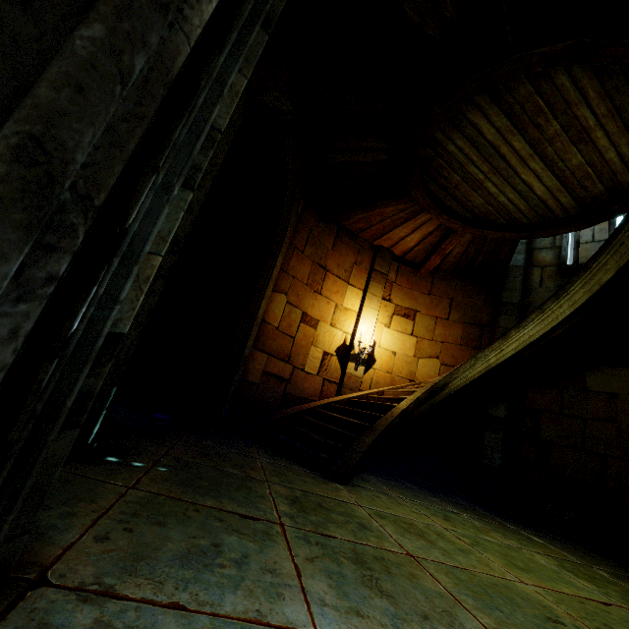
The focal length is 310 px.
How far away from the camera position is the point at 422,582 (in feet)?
7.04

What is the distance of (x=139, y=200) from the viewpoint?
119cm

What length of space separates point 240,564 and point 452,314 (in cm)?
834

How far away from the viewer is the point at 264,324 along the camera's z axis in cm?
664

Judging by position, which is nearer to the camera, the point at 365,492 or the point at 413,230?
the point at 365,492

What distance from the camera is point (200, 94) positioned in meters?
1.42

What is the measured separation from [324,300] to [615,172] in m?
5.63

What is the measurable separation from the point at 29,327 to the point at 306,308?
7059 mm

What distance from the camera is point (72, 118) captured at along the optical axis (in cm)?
39

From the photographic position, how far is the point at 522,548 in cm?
398

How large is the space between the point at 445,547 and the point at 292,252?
229 inches

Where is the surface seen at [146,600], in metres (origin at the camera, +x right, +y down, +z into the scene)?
(-0.66, 1.12, 1.23)

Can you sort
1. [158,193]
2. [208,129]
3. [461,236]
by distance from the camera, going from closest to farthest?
[158,193] → [208,129] → [461,236]

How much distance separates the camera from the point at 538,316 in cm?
555

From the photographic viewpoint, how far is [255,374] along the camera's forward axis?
6500 millimetres

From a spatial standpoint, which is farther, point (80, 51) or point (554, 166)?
point (554, 166)

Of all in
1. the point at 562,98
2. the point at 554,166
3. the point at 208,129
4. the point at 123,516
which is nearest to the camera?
the point at 208,129

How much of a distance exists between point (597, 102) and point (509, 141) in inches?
39.2

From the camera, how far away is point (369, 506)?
373 cm

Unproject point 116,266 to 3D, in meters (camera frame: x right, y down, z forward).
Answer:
(-0.77, -0.19, 1.23)

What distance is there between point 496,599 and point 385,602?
112cm

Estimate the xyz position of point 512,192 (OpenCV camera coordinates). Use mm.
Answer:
(3512, -2170, 5578)

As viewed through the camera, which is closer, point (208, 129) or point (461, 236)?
point (208, 129)
